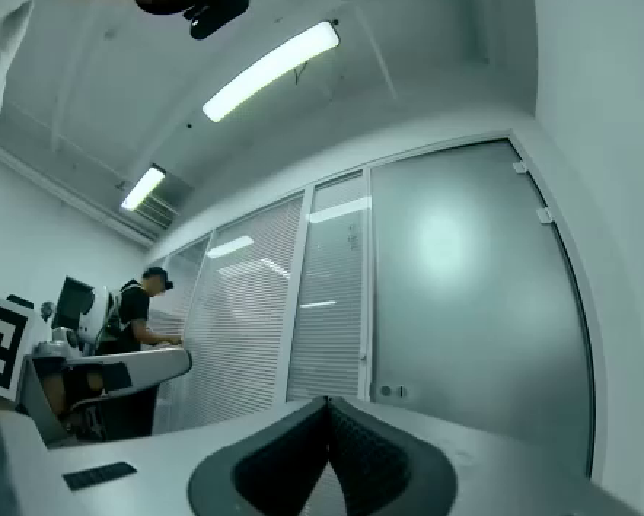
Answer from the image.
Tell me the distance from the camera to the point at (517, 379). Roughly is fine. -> Somewhere near 53 cm.
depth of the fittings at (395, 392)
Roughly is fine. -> 73 cm from the camera.
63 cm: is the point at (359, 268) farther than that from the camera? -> yes
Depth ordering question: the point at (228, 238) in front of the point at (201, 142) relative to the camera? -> yes
